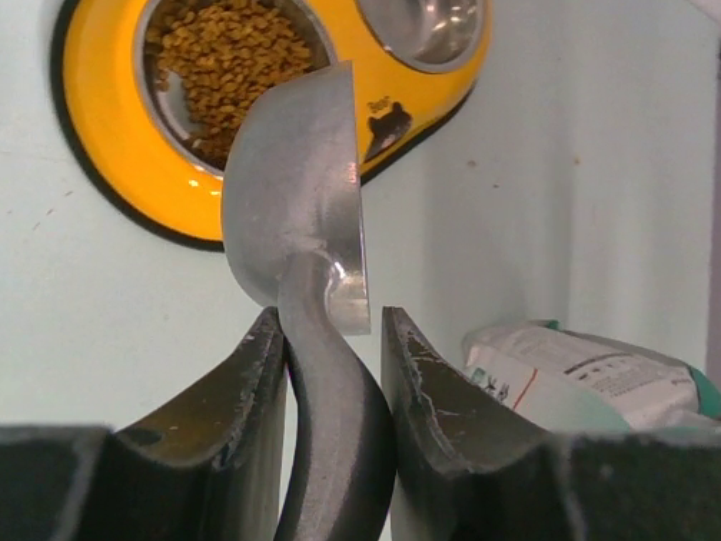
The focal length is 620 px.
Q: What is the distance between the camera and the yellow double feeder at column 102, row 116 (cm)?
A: Approximately 35.2 cm.
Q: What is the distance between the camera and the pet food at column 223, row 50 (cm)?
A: Approximately 39.1 cm.
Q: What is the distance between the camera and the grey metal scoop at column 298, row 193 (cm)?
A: Approximately 15.7 cm.
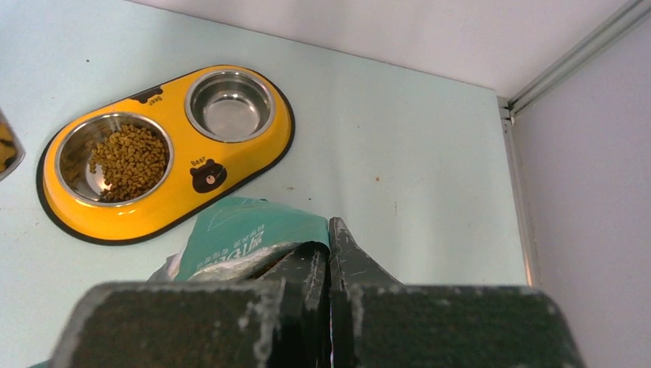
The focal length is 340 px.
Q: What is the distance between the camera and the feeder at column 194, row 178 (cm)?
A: Approximately 46.7 cm.
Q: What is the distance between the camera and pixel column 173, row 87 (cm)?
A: Approximately 51.2 cm.
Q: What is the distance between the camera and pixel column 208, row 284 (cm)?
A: Approximately 3.5 cm.
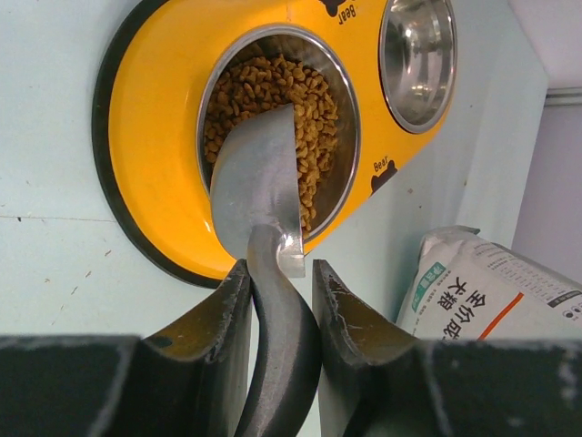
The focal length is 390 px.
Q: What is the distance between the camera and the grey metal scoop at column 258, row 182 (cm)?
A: Approximately 15.9 cm.
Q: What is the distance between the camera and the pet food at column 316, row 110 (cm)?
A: Approximately 27.3 cm.
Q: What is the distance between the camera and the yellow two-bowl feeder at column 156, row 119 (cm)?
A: Approximately 20.5 cm.
